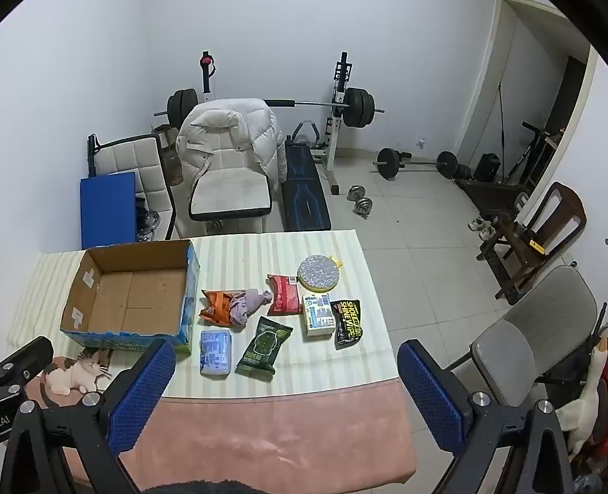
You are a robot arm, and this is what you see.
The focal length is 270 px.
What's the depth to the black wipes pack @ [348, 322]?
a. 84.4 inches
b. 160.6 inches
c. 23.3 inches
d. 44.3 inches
c
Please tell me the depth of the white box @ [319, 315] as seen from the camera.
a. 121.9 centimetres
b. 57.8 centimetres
b
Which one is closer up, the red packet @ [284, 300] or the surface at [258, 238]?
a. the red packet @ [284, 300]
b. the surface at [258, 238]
a
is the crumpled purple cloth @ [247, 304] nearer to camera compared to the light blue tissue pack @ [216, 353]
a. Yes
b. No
b
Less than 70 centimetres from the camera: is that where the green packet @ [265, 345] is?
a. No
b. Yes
b
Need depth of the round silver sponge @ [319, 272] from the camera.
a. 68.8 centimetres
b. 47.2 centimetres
a
